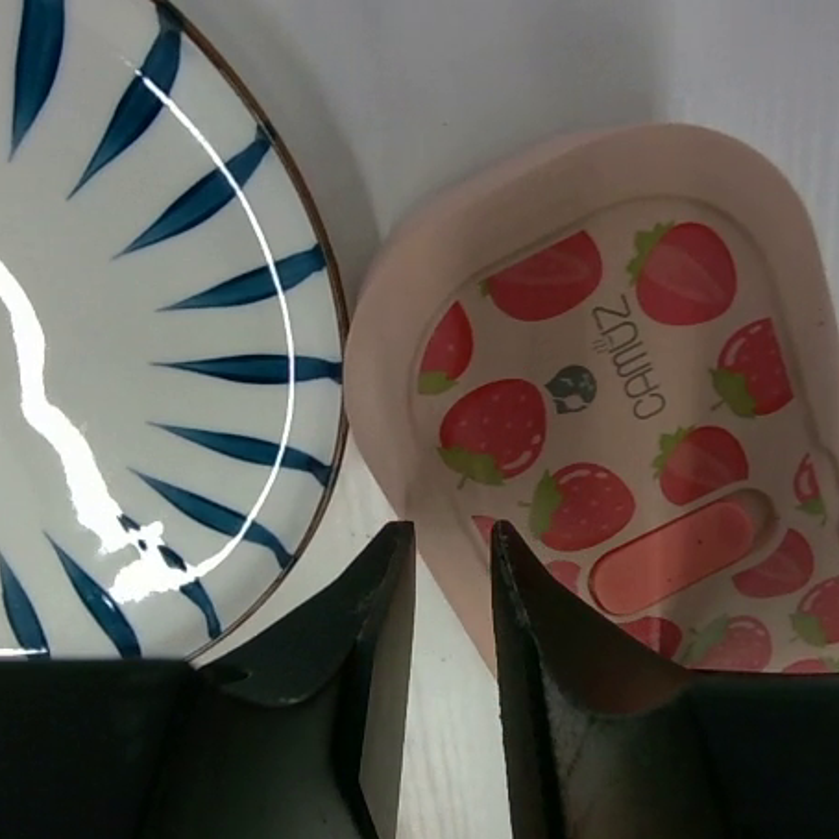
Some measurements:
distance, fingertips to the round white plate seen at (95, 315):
10 centimetres
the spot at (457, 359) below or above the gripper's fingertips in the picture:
above
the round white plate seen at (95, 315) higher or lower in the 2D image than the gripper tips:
higher
